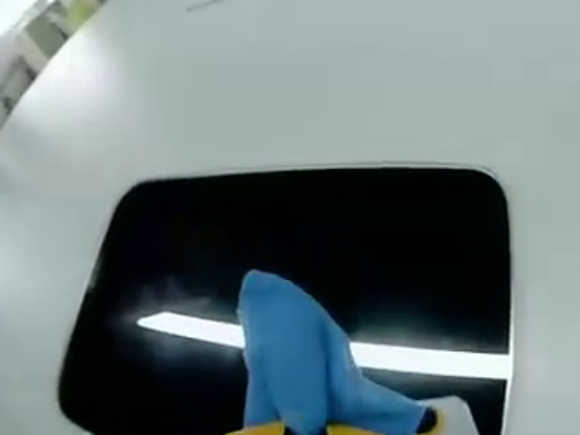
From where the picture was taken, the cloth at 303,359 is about 112 mm away.
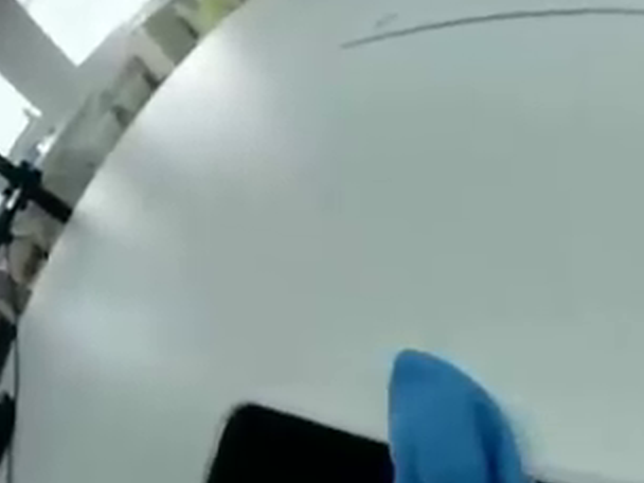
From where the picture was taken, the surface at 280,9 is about 604 mm away.
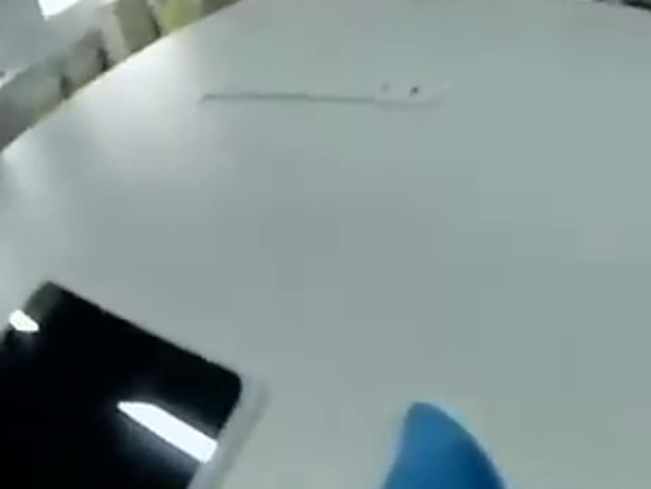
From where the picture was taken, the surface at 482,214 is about 274 mm away.
